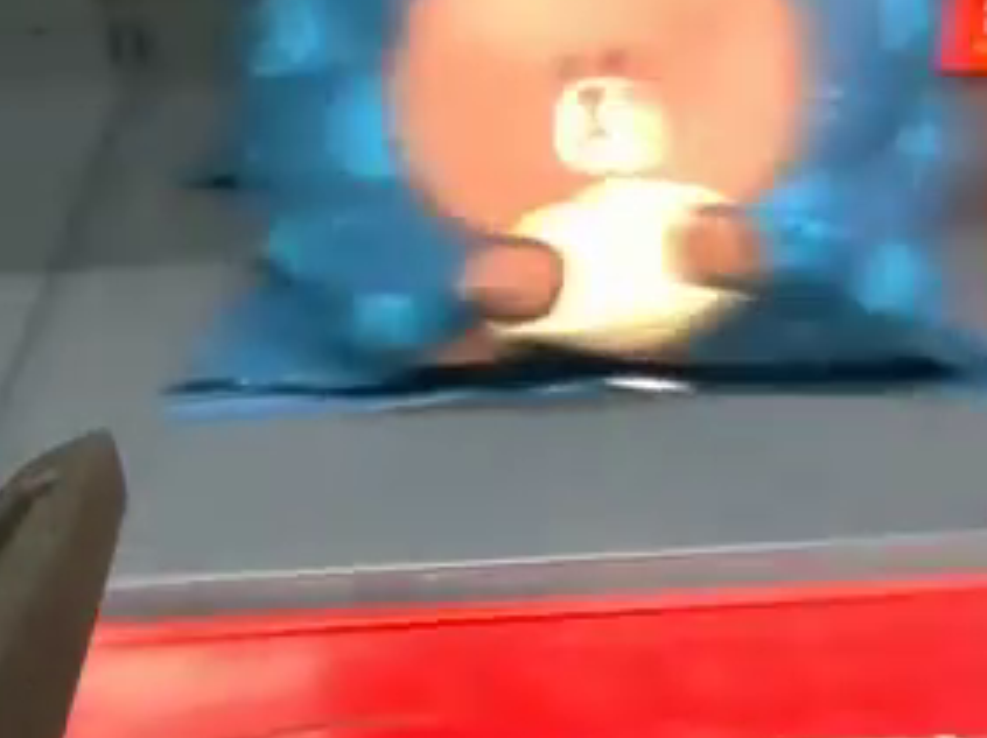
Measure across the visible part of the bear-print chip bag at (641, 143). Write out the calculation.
Physical size: about 15.9 cm
Opposite edges: (243, 143), (946, 143)
Size in the image = 946 - 243 = 703 px
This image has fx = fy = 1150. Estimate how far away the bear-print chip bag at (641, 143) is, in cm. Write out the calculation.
Depth = focal length * physical size / size in the image = 1150 * 15.9 / 703 = 26.0 cm
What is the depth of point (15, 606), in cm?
9.5
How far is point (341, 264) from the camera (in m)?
0.255
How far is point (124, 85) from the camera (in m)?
0.437
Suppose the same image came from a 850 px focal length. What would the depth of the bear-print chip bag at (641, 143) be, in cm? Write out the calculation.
Depth = focal length * physical size / size in the image = 850 * 15.9 / 703 = 19.2 cm
